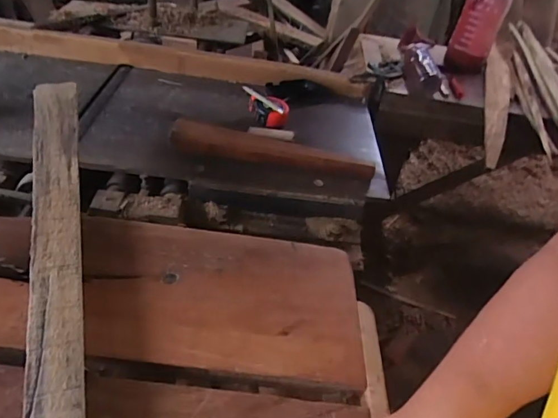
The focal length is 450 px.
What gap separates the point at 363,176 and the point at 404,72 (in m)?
0.976

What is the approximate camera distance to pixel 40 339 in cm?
39.3

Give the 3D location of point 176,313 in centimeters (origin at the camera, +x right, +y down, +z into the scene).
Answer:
(-10.4, 10.4, 45.7)

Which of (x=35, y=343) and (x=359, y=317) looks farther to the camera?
(x=359, y=317)

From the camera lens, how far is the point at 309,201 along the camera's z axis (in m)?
0.747

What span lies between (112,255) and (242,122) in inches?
17.36

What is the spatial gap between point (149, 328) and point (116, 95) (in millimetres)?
613

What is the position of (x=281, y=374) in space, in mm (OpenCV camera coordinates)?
(2, 153, 427)

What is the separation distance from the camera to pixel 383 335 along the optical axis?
1.501m

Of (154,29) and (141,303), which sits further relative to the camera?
(154,29)

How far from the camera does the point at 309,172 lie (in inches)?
29.70

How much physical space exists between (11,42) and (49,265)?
2.610 ft

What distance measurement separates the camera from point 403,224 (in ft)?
6.170

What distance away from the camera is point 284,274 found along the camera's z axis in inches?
20.46

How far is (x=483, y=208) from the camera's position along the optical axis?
2.119 metres

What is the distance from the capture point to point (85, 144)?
757 mm

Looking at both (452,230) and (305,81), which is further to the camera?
(452,230)

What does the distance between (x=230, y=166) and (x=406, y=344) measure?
102.7 cm

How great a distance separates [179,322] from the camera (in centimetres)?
45.1

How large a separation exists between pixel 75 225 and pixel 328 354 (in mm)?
307

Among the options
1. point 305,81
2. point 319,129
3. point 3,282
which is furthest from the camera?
point 305,81

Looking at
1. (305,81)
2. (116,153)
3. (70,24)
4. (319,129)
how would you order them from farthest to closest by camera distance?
(70,24)
(305,81)
(319,129)
(116,153)

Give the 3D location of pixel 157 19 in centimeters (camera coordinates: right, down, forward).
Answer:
(-38.9, -60.7, 137.7)
